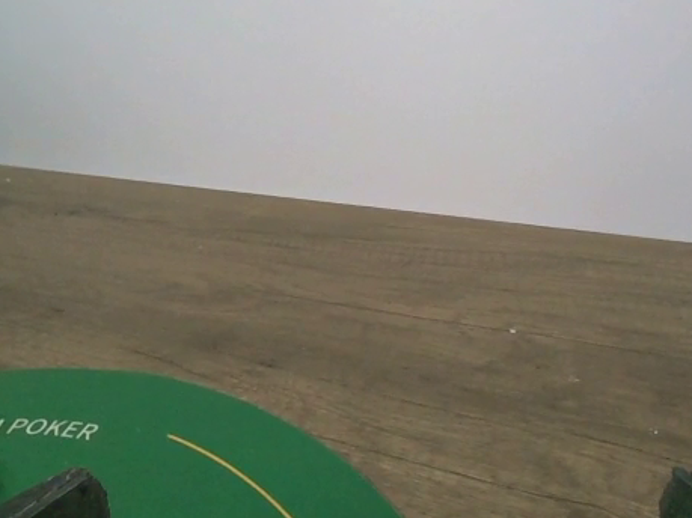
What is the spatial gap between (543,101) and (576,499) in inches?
12.12

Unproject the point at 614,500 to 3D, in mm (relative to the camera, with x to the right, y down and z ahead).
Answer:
(115, 104, 240)

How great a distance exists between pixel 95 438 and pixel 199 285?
0.159 meters

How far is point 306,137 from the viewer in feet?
1.792

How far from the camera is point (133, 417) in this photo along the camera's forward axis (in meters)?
0.304

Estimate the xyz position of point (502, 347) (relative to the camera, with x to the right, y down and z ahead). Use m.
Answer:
(0.094, 0.053, 0.345)

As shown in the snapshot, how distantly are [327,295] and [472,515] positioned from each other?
0.201 meters

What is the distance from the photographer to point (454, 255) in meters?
0.454

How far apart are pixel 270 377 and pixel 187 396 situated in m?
0.046

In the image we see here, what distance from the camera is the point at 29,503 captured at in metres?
0.079

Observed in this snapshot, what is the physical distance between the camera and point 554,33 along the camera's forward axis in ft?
1.390

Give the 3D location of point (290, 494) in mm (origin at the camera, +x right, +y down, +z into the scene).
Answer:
(-24, 104, 253)

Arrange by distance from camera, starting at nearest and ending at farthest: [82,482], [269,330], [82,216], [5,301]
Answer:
1. [82,482]
2. [269,330]
3. [5,301]
4. [82,216]

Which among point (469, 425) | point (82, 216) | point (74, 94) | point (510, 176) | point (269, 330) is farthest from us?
point (74, 94)

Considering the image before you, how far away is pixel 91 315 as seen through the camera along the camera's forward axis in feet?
1.324

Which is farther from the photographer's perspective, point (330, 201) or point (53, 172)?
point (53, 172)

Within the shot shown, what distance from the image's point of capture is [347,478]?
26.0 centimetres

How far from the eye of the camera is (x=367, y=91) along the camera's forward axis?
0.501 m

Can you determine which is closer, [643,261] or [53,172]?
[643,261]

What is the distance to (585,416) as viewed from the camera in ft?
0.944

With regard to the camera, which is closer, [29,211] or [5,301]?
[5,301]

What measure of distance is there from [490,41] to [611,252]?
18.4 centimetres

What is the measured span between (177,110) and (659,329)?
468mm
